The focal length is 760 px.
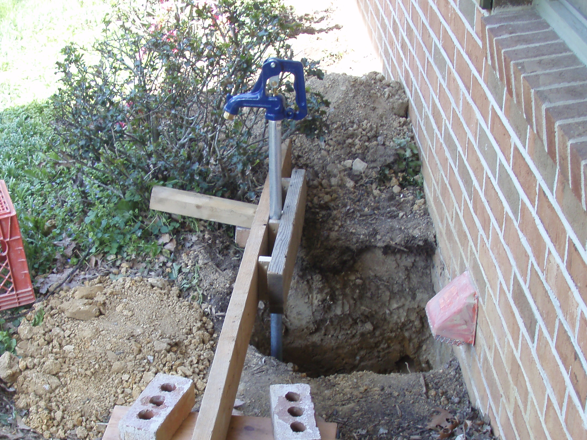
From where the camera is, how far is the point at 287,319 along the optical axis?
13.3 ft

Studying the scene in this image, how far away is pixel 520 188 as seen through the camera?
2491 millimetres

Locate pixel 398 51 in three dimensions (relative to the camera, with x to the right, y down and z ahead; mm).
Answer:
(620, -1000, 4690)

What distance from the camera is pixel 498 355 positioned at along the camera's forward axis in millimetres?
2703

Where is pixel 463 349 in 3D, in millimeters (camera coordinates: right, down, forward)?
(704, 538, 3171)

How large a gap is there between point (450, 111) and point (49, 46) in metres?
4.47

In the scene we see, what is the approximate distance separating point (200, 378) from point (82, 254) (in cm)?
113

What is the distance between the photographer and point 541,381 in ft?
7.45

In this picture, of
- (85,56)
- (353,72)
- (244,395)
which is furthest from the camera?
(85,56)

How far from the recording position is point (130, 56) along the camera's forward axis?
432cm

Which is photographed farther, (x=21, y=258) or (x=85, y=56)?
(x=85, y=56)

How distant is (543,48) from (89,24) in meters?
5.23

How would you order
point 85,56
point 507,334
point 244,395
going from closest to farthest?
1. point 507,334
2. point 244,395
3. point 85,56

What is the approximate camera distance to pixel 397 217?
399cm

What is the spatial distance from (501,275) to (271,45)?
2.21 meters

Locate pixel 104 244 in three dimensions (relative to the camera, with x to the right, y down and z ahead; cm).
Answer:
(-99, 13, 396)

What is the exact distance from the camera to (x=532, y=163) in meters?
2.38

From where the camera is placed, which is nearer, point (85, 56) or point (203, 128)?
point (203, 128)

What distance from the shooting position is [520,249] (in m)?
2.49

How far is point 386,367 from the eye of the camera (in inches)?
159

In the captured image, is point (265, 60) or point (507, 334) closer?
point (507, 334)

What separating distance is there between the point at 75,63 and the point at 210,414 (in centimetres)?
265

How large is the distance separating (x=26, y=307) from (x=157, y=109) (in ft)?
4.21
